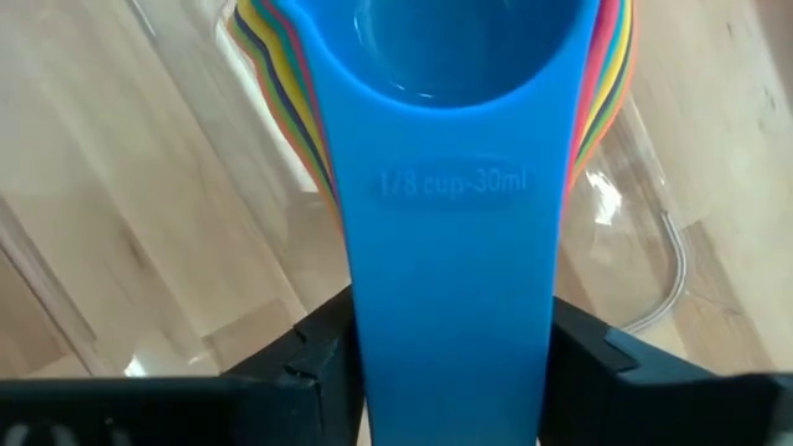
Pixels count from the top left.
From the wrist cam's viewpoint, getting the tool on the light-blue cup at pixel (447, 74) means going up.
